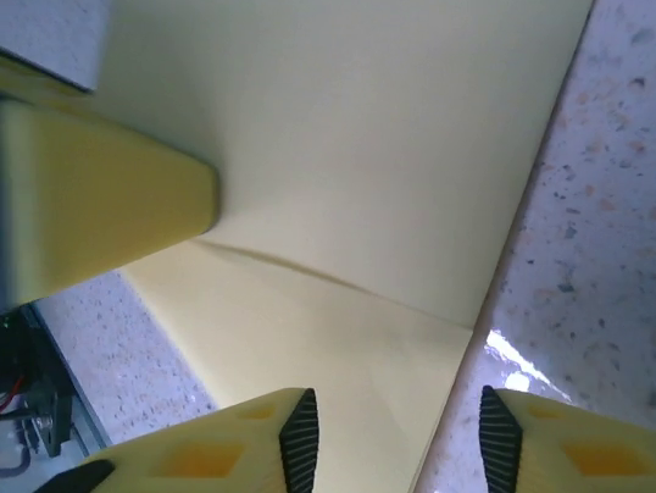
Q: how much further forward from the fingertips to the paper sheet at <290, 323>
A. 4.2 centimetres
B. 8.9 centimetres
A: A
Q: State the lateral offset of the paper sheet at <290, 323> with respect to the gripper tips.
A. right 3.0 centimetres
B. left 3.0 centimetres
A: B
